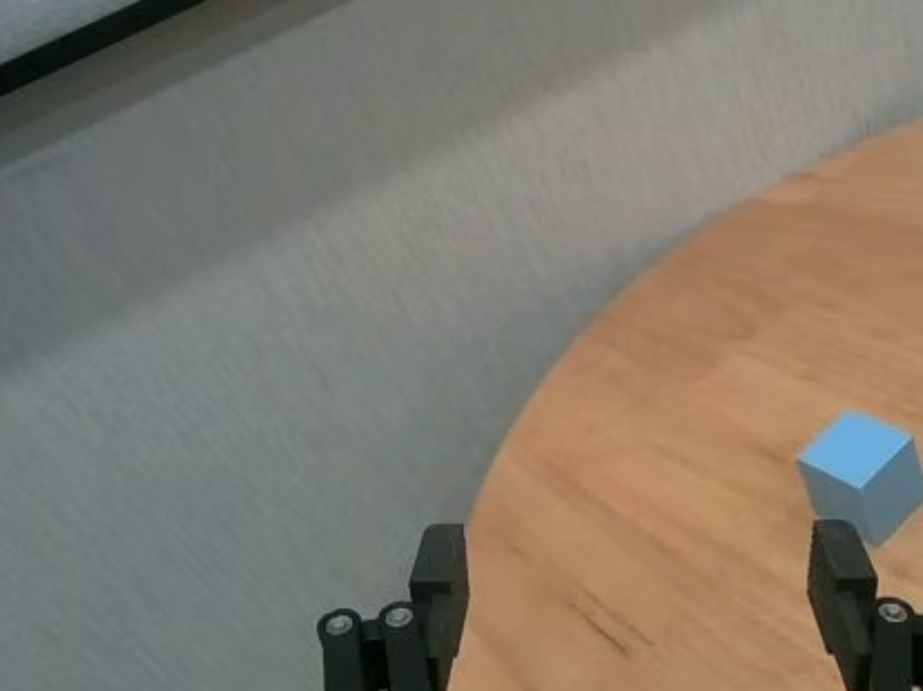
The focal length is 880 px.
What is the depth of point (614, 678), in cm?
30.6
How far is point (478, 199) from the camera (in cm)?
50.2
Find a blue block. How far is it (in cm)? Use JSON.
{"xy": [863, 473], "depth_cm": 29.9}
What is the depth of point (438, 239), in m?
0.50
